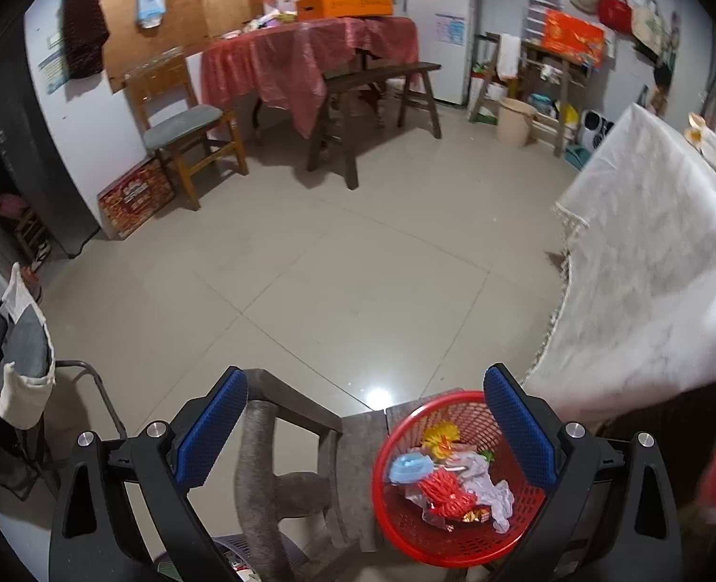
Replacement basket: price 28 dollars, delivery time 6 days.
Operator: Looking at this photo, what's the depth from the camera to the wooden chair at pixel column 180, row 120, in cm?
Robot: 97.5 centimeters
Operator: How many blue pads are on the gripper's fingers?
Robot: Two
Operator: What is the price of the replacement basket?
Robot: The replacement basket costs 28 dollars.
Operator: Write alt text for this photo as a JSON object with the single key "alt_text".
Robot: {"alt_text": "A room with a tiled floor, a table under a red cover, wooden seating and a red basket of small colourful items near a gripper."}
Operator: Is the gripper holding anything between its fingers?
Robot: No, nothing
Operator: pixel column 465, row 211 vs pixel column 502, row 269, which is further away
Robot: pixel column 465, row 211
